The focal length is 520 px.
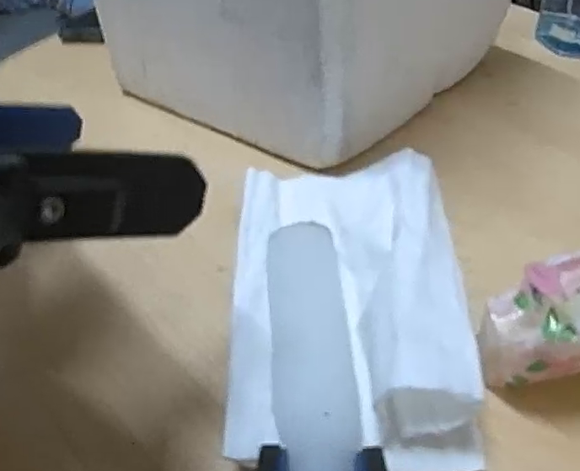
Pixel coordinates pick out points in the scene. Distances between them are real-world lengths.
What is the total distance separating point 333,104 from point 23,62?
32.5cm

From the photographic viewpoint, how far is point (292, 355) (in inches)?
5.57

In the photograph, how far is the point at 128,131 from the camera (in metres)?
0.26

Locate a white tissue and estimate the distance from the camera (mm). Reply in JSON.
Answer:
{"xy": [429, 295], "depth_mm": 133}

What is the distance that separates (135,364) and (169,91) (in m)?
0.16

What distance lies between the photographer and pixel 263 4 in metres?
0.18

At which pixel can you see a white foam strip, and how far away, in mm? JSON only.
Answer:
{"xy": [311, 362], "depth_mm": 137}

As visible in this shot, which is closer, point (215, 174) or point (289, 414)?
point (289, 414)

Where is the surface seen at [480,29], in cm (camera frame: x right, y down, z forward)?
(10.3, -12.0, 26.2)

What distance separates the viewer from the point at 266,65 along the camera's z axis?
0.650ft

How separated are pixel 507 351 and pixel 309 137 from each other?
11.8 centimetres

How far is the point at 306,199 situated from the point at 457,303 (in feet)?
0.25

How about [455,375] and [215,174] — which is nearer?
[455,375]

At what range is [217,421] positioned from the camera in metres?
0.14

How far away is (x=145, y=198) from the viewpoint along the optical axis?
0.350ft

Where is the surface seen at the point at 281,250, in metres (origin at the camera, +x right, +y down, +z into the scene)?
(-0.003, 0.005, 0.169)

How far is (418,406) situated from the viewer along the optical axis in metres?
0.12

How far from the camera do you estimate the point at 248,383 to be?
0.14 meters

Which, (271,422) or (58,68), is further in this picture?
(58,68)
